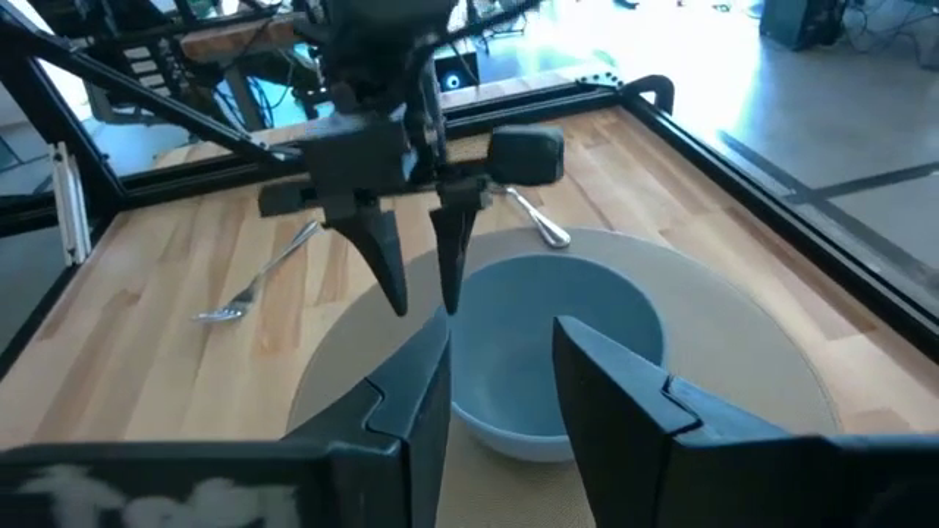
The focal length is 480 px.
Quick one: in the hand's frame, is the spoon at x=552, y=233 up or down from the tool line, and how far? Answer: down: 88mm
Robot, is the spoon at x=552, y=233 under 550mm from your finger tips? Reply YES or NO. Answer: YES
